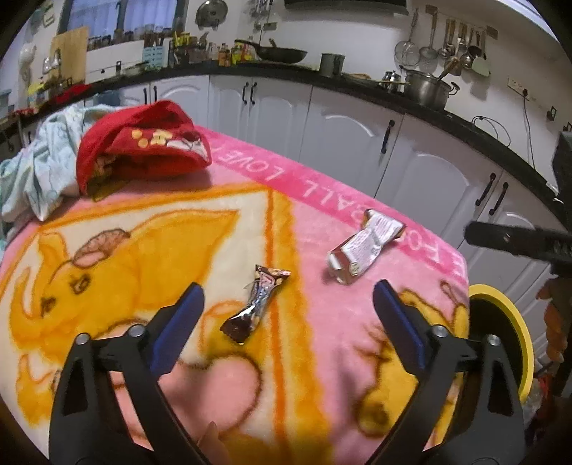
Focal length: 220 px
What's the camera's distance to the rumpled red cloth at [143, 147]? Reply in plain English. In this image, the depth of the rumpled red cloth at [143, 147] is roughly 9.0 in.
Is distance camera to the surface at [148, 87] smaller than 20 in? no
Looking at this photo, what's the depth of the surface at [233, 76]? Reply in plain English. The camera is separated from the surface at [233, 76] by 40.3 in.
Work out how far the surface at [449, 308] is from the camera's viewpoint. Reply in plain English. The camera is separated from the surface at [449, 308] by 7.5 in.
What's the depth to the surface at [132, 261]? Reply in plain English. Along the camera's viewing axis, the surface at [132, 261] is 7.2 in out.
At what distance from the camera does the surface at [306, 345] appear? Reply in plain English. The depth of the surface at [306, 345] is 6.1 in.
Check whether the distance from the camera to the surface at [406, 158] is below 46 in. yes
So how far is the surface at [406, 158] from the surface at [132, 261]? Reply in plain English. The segment joining the surface at [406, 158] and the surface at [132, 261] has a length of 31.1 in.
